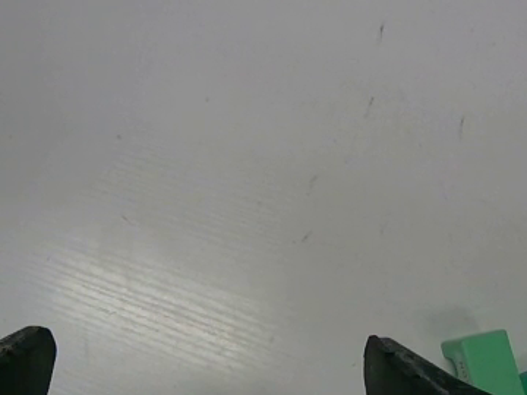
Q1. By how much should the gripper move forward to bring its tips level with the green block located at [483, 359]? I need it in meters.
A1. To be level with the green block located at [483, 359], the gripper must still advance 0.098 metres.

